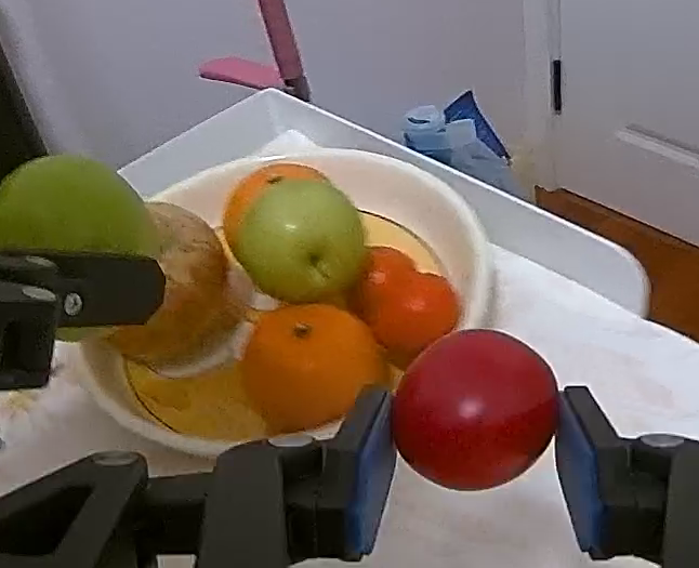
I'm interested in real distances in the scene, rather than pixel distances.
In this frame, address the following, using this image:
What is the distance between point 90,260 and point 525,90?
1.44m

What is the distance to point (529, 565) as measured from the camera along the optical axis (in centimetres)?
28.2

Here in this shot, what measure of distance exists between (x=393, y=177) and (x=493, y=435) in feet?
1.00

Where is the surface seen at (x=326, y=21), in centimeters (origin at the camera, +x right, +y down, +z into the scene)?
(-3.9, -37.6, 112.0)

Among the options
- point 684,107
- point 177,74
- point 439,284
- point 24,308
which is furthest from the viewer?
point 684,107

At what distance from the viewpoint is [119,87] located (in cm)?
94.2

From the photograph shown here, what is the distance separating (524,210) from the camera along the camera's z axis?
0.38 meters

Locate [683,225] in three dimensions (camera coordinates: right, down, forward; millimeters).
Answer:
(633, -107, 1440)

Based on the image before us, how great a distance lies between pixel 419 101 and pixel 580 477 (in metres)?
1.27

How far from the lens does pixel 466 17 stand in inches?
51.89

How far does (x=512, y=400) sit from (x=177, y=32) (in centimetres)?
93.2

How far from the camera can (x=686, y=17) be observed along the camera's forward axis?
1.18 meters

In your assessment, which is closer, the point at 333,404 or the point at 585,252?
the point at 333,404

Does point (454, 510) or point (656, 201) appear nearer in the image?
point (454, 510)

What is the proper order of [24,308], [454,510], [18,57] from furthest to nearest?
[18,57] → [454,510] → [24,308]

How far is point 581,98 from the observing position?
4.779 feet

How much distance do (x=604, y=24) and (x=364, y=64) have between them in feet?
1.48

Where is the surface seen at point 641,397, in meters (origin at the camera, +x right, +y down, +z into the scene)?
(0.123, 0.050, 0.326)

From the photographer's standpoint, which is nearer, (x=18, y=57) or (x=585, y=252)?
(x=585, y=252)

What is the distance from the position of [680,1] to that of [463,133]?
0.48m

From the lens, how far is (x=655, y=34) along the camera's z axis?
124.3 cm

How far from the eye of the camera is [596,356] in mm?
347

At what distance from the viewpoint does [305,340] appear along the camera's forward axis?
32.0cm
